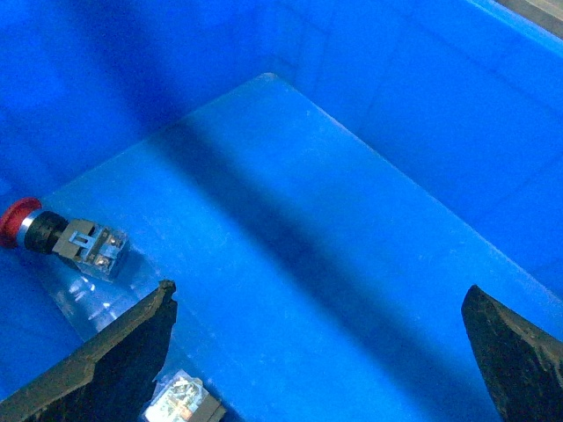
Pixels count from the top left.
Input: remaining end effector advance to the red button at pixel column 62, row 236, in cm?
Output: 12.9 centimetres
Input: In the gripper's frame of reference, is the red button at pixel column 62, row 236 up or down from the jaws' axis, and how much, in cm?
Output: Down by 6.3 centimetres
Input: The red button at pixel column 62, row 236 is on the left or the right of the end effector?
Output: Left
